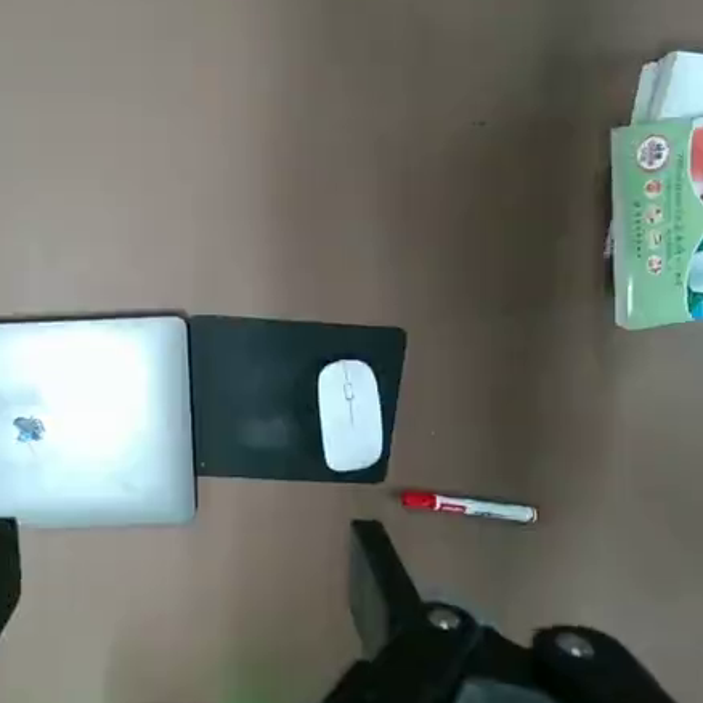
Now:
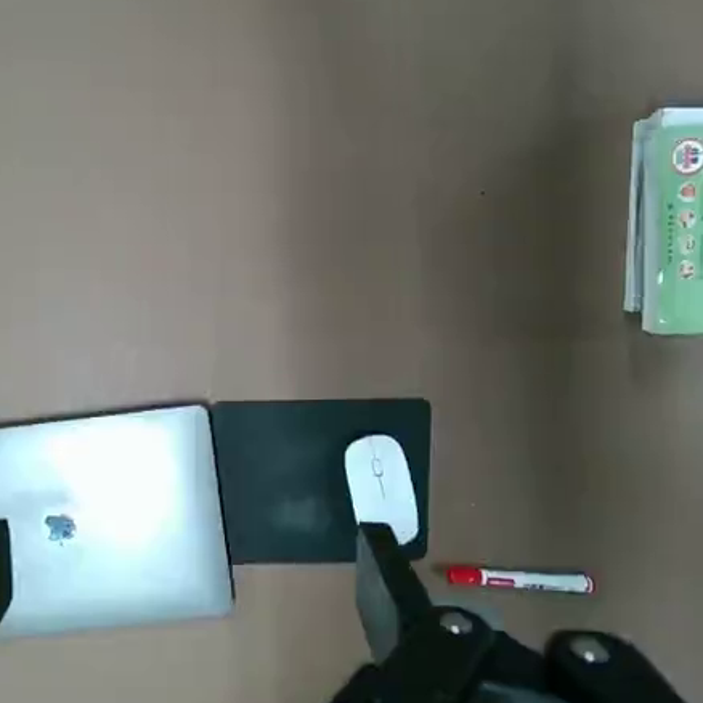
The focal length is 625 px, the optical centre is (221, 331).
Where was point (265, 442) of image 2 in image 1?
[240, 359]
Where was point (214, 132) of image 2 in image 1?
[215, 31]
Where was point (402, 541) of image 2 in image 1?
[364, 465]
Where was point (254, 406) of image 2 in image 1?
[232, 322]
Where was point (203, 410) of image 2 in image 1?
[181, 322]
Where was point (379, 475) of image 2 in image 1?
[350, 399]
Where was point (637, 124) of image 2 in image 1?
[647, 68]
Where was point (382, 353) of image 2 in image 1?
[365, 280]
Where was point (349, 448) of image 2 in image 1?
[323, 371]
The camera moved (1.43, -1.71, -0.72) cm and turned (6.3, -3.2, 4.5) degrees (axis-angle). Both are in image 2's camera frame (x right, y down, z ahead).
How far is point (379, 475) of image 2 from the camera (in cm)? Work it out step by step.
In image 1: (350, 399)
Lens distortion: small
Without the rotation = (350, 399) rotated by (-6.3, 3.2, -4.5) degrees = (397, 459)
Disparity in x = 397 - 379 = 18 px
Pixels from centre = 397 - 221 = 176 px
Depth = (focal length · move right - pixels from centre · move ahead) / disparity = (625 · 1.43 - 176 · (-0.72)) / 18 = (893.75 - (-126.72)) / 18 = 1020.47 / 18 = 56.7 cm
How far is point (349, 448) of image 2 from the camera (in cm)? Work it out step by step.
In image 1: (323, 371)
Lens distortion: small
Without the rotation = (323, 371) rotated by (-6.3, 3.2, -4.5) degrees = (366, 432)
Disparity in x = 366 - 349 = 17 px
Pixels from centre = 366 - 221 = 145 px
Depth = (focal length · move right - pixels from centre · move ahead) / disparity = (625 · 1.43 - 145 · (-0.72)) / 17 = (893.75 - (-104.4)) / 17 = 998.15 / 17 = 58.7 cm
